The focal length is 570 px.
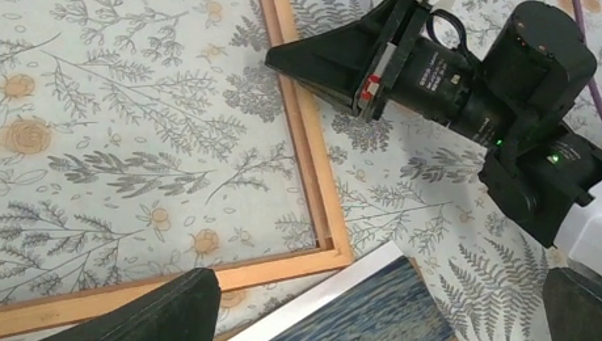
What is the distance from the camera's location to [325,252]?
44.8 cm

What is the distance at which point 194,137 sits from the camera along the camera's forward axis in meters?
0.467

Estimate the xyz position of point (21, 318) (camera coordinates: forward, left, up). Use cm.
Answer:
(38.2, 17.4, -9.4)

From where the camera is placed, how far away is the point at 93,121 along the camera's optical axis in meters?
0.450

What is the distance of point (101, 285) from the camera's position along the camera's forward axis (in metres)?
0.408

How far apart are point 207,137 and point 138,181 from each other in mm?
64

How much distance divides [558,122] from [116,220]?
1.112ft

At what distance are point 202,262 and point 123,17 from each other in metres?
0.210

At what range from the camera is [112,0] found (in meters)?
0.491

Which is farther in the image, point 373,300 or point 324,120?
point 324,120

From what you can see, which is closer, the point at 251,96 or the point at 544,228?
the point at 544,228

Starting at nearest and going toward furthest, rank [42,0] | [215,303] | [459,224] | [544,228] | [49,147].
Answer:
[215,303]
[544,228]
[49,147]
[42,0]
[459,224]

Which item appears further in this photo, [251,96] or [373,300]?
[251,96]

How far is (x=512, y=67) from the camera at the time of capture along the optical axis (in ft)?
1.267

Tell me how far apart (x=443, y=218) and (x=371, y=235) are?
0.076 m

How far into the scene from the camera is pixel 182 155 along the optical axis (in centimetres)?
45.9

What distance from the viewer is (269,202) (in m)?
0.464

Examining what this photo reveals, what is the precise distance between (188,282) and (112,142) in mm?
339

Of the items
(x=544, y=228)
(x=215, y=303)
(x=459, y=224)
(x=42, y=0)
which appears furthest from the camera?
(x=459, y=224)

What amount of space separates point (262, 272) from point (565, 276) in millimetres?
319

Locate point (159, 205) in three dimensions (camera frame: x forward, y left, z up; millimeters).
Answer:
(440, 103, -27)

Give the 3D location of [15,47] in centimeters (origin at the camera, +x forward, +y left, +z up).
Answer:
(45.4, 20.6, 8.9)

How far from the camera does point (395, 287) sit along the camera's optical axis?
45.8 centimetres
